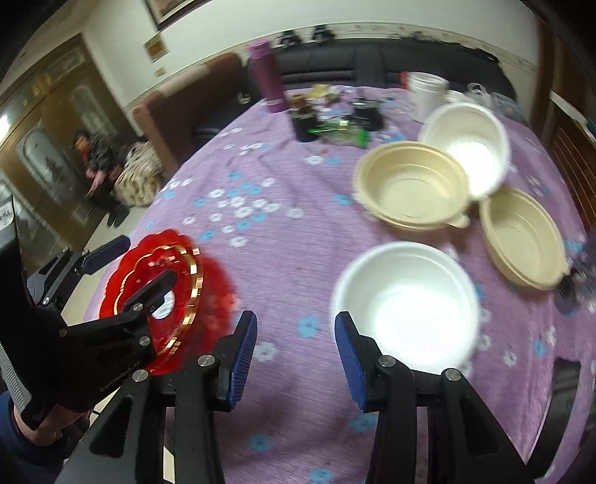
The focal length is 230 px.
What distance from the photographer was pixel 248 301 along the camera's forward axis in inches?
9.91

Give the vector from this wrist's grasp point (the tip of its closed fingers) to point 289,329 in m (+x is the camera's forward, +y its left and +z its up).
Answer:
(0.096, 0.006, -0.038)

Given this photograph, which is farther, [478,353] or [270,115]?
[270,115]

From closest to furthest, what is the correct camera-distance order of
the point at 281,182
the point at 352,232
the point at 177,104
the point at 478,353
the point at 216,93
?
the point at 478,353 < the point at 352,232 < the point at 281,182 < the point at 177,104 < the point at 216,93

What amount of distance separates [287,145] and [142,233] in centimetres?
32.6

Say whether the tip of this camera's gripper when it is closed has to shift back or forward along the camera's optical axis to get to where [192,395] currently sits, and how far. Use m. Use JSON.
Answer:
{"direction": "back", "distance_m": 0.071}

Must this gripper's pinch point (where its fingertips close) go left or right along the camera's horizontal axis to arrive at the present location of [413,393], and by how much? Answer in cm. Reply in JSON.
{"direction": "right", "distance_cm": 3.8}

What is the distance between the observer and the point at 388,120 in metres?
0.367

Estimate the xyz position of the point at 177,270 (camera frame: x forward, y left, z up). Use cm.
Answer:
(27.6, 15.6, -1.8)

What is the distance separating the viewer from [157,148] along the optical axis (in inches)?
44.71

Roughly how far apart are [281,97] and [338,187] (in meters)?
0.383

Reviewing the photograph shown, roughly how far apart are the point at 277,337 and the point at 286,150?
0.333 m

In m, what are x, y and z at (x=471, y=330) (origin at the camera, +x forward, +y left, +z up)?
(0.141, -0.147, -0.061)

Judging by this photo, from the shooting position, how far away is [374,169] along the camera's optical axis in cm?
27.7

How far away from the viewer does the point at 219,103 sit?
1307 millimetres

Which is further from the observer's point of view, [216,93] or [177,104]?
[216,93]

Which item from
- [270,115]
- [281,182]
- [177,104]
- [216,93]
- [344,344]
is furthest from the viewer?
[216,93]

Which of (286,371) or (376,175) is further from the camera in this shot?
(376,175)

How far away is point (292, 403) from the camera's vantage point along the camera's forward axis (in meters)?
0.182

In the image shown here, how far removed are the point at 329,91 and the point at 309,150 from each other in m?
0.255

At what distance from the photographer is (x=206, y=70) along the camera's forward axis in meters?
1.081

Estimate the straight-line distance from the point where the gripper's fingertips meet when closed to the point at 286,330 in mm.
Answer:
104

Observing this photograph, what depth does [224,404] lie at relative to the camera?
0.061 m

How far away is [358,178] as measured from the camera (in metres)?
0.259

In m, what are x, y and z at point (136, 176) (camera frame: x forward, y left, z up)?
(1.460, 1.284, 0.653)

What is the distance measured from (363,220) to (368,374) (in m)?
0.230

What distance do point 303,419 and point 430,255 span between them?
19.3 centimetres
